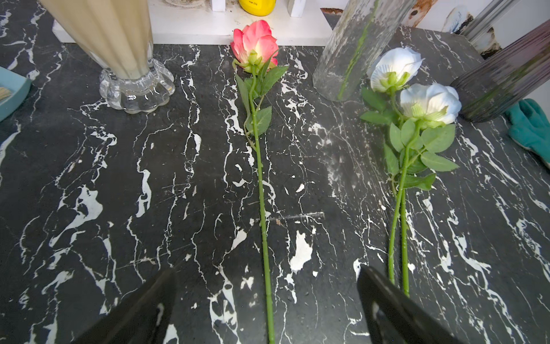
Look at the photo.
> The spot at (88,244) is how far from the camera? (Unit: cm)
about 18.8 centimeters
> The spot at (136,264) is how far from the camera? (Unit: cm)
about 18.9 centimeters
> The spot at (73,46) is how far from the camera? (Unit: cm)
about 27.7 centimeters
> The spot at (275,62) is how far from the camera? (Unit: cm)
about 31.8 centimeters
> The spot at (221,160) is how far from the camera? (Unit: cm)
about 25.1 centimeters
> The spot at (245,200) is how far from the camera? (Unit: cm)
about 23.7 centimeters
